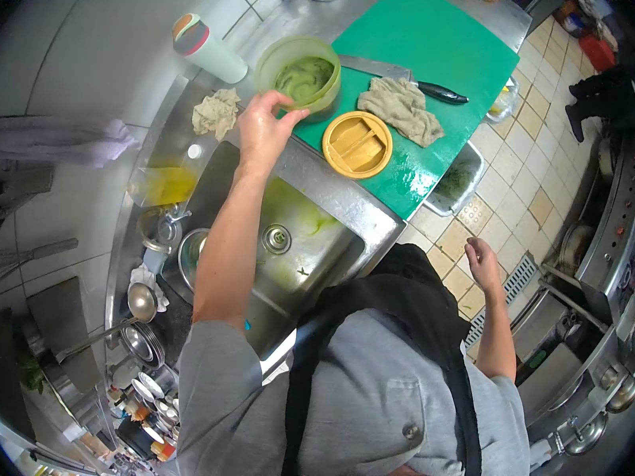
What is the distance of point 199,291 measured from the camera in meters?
0.296

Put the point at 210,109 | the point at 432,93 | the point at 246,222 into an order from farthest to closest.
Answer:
the point at 210,109 > the point at 432,93 > the point at 246,222

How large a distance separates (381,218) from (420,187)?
11.6cm

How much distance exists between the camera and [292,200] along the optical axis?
94.5cm

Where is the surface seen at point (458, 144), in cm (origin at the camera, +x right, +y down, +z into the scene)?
(30.5, -20.1, 43.7)

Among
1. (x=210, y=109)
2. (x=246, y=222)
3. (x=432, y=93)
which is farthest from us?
(x=210, y=109)

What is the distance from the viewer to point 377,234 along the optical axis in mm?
544

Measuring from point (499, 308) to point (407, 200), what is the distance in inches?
12.30

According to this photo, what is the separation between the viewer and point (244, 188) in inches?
12.60

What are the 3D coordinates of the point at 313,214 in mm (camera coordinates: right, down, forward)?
(-15, -89, 920)

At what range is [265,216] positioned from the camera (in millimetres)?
980

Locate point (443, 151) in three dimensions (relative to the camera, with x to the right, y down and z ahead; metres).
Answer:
(0.269, -0.184, 0.446)

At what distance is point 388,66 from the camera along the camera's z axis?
1.399 feet

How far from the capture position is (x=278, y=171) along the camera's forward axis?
56.7 cm

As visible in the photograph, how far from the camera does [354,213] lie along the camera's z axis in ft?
1.802

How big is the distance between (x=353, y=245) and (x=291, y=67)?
25.16 inches

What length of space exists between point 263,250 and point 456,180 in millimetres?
825

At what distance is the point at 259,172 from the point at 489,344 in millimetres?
530

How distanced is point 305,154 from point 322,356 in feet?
1.424

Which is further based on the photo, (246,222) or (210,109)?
(210,109)

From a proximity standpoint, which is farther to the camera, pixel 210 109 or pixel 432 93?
pixel 210 109

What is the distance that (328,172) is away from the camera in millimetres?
540
